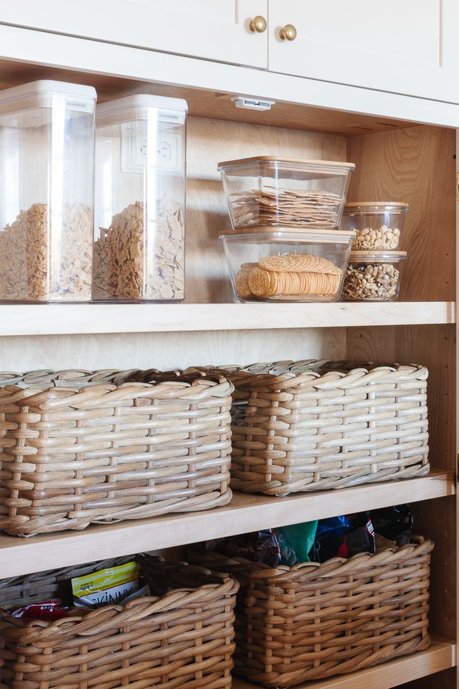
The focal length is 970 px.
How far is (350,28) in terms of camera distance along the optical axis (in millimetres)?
1585

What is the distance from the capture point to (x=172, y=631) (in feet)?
4.64

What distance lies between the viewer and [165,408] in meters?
1.39

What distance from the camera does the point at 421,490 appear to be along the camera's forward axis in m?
1.78

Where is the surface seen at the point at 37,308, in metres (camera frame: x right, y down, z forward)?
(-0.25, -0.05, 1.25)

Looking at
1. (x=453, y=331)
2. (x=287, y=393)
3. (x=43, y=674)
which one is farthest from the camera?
(x=453, y=331)

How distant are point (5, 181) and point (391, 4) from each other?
0.75 meters

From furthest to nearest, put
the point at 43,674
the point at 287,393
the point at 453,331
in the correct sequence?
the point at 453,331 > the point at 287,393 > the point at 43,674

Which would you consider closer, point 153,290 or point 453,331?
point 153,290

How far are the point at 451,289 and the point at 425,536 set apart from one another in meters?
0.50

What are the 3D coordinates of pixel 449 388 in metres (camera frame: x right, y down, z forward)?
(0.43, 0.08, 1.88)

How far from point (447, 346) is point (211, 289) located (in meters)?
0.47

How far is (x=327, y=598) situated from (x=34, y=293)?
75 centimetres

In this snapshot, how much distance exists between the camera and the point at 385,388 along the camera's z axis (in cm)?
173

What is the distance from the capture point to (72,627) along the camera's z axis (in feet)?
4.25

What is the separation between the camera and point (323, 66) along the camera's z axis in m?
1.55

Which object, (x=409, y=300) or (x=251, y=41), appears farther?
(x=409, y=300)

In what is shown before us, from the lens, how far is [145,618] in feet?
4.53

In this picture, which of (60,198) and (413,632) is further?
(413,632)

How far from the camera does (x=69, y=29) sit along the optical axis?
4.11ft

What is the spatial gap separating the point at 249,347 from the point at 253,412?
1.22ft

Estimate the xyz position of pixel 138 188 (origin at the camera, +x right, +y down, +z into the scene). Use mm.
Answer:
(-133, -228, 1421)

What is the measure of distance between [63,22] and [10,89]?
0.14 meters
